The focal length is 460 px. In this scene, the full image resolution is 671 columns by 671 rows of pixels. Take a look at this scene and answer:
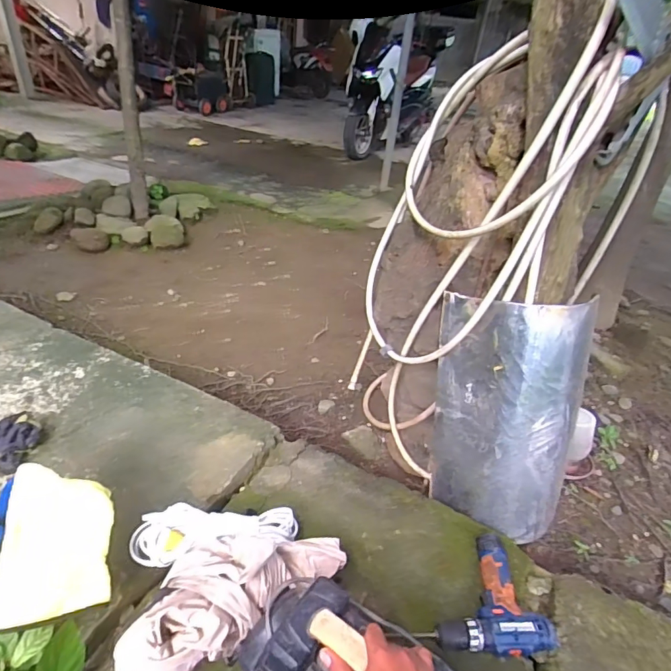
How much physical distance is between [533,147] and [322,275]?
1606 millimetres

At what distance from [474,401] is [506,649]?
0.43m

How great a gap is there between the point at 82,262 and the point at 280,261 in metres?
0.93

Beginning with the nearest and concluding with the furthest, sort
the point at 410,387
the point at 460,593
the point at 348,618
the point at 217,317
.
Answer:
the point at 348,618
the point at 460,593
the point at 410,387
the point at 217,317

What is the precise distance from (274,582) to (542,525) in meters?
0.64

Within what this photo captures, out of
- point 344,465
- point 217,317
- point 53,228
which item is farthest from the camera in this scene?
point 53,228

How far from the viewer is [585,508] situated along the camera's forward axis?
3.706 ft

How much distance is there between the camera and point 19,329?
4.407 feet

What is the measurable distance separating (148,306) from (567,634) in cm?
172.6

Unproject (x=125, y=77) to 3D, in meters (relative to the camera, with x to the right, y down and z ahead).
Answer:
(-1.057, -1.299, 2.321)

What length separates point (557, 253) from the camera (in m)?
0.86

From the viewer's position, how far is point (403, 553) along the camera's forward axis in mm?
907

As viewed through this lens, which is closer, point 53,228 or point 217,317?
point 217,317

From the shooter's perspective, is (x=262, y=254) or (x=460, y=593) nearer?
(x=460, y=593)

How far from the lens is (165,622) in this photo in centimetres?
60.8

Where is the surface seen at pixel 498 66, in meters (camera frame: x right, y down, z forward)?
(0.335, -0.551, 0.939)

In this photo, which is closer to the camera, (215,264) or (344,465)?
(344,465)

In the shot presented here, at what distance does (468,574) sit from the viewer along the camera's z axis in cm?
86.7

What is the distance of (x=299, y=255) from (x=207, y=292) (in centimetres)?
63.9

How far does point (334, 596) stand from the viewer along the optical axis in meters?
0.62

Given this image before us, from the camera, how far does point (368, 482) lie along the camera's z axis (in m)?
1.03

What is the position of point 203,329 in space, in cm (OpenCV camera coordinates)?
(-51.1, -2.3, 178.2)

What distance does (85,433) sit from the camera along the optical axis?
3.417 feet
